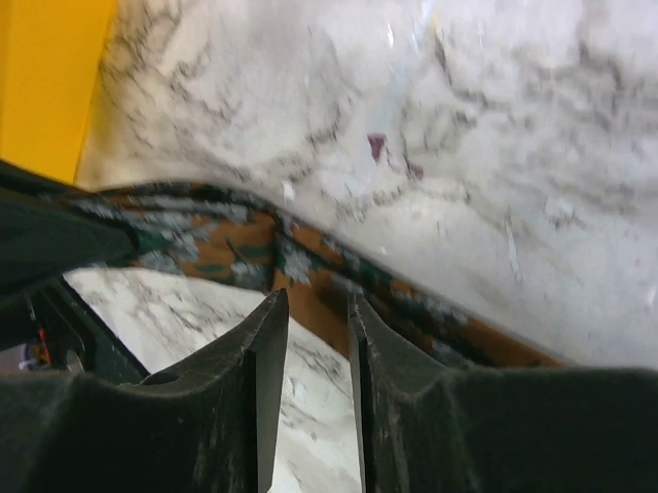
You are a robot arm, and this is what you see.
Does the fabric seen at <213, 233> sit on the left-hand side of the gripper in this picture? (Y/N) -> Y
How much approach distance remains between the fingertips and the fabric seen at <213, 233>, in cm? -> 2.7 centimeters
